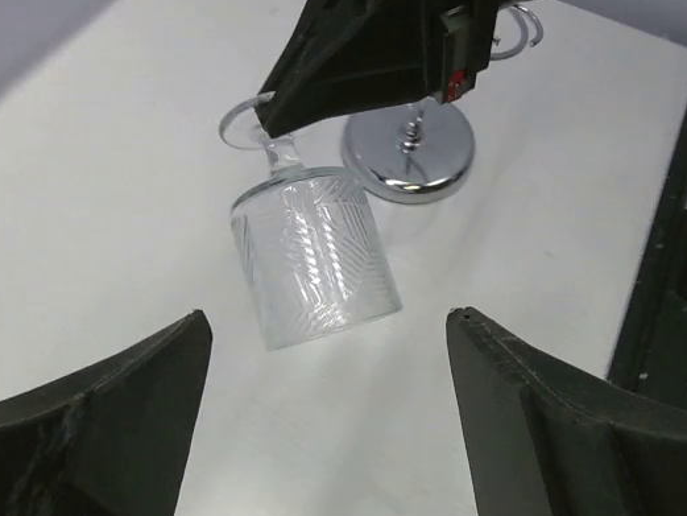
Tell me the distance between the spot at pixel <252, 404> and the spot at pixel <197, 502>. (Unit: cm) 8.6 cm
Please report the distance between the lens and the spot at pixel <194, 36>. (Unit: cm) 64.6 cm
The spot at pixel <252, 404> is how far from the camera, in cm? 44.5 cm
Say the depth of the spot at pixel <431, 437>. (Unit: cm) 43.7 cm
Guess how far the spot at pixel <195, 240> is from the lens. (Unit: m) 0.514 m
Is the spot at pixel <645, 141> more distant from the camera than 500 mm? yes
